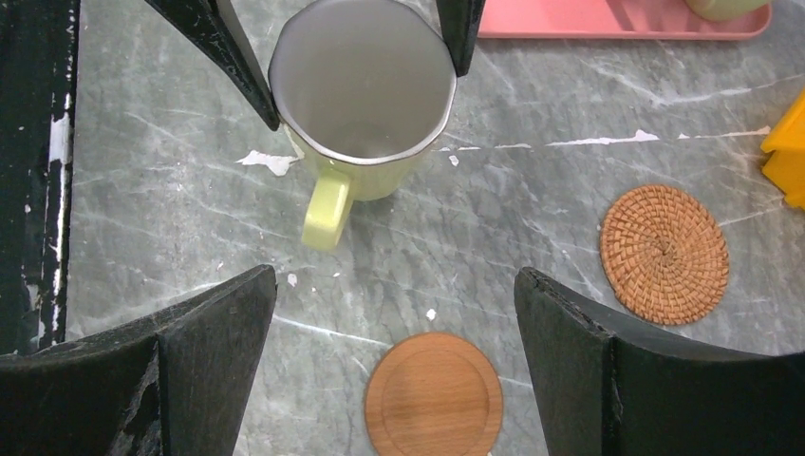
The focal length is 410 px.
To line up with the yellow bin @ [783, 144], the gripper must shift right.
The woven coaster @ [664, 246] is located twenty-six centimetres from the end effector's fingertips.
The forward distance from the fingertips along the gripper's axis to the pink tray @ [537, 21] is twenty-seven centimetres.
Laterally, the pink tray lies away from the gripper tips by eleven centimetres right.
Projected onto the approach axis, the distance from the fingertips to the yellow bin comes to sixteen centimetres.
